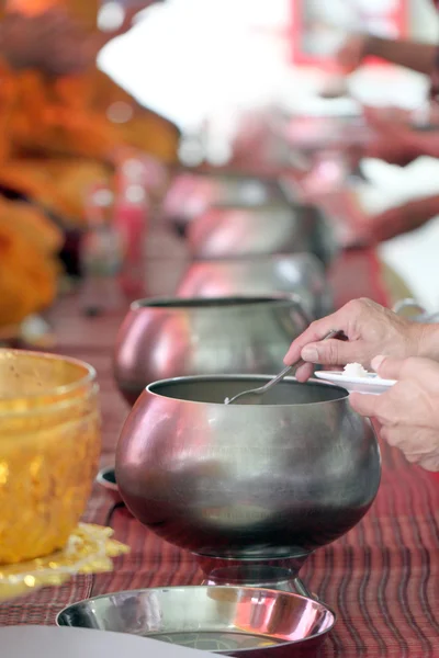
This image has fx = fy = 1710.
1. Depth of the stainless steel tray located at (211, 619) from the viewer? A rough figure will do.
roughly 149 centimeters
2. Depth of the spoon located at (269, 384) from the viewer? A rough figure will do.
roughly 171 centimeters
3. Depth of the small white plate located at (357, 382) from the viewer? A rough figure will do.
roughly 160 centimeters
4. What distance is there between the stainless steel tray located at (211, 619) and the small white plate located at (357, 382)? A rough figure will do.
roughly 27 centimeters
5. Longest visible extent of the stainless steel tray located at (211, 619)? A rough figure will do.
roughly 23 centimeters
